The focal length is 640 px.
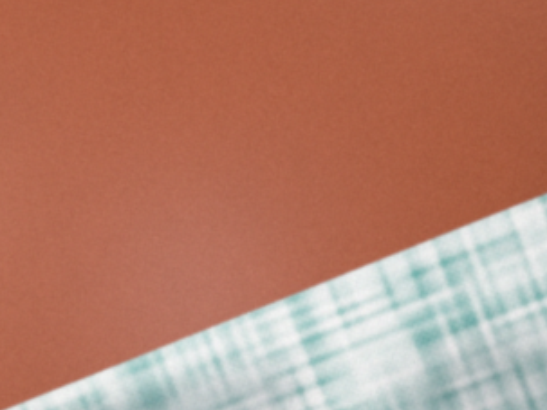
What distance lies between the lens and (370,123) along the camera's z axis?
128 mm

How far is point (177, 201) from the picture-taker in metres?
0.123

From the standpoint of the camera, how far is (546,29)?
0.434 ft

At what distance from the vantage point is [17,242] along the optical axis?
118mm

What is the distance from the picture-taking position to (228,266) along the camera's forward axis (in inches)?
4.90

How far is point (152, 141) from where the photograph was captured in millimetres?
122

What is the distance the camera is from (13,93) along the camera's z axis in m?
0.117

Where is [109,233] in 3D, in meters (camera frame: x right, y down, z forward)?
(-0.032, 0.006, 0.121)

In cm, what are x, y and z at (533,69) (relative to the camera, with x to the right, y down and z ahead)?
(4.7, -2.5, 13.2)

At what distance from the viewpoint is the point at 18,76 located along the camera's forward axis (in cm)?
11.8

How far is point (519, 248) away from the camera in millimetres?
132
